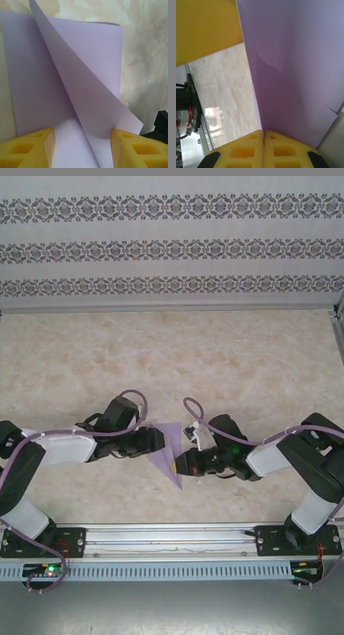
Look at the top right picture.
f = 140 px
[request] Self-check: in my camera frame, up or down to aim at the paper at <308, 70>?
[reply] up
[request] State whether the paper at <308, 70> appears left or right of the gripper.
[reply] right
